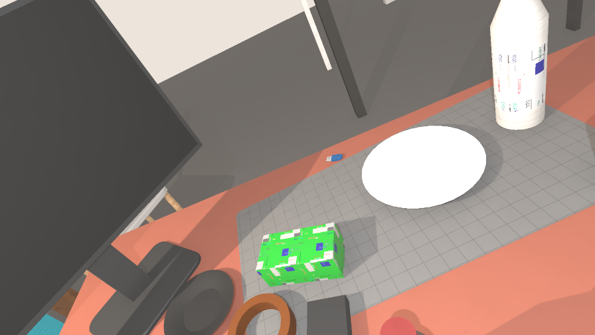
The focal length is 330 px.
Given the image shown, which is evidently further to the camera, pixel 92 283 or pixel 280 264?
pixel 92 283

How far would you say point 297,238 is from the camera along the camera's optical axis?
55.2cm

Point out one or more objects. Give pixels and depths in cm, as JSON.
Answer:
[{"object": "box", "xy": [302, 255], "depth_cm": 52.2}, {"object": "plate", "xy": [424, 167], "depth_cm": 62.3}]

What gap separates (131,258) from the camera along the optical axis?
0.797 m

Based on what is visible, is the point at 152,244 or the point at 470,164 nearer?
the point at 470,164

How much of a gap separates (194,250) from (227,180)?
1508 mm

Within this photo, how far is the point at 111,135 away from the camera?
0.611m

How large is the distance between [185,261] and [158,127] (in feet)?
0.930

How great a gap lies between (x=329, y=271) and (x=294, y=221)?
0.166m

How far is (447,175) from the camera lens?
58.5cm

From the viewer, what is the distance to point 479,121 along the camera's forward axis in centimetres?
65.6

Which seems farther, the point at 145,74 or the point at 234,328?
the point at 145,74

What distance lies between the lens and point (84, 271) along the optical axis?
1.924 feet

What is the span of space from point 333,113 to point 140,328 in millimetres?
1878

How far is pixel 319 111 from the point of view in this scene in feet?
7.786

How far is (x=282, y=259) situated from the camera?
0.533 meters

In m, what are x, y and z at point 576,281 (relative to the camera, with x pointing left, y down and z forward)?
(-0.334, 0.136, 0.396)

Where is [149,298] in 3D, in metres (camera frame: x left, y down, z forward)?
(0.293, 0.260, 0.657)
